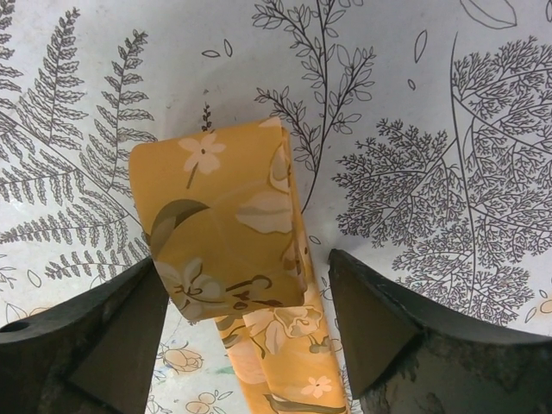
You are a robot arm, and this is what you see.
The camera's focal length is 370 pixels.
Find: distance between gripper tips and the floral cloth at (218,210). Report lengths in inches. Approximately 2.2 inches
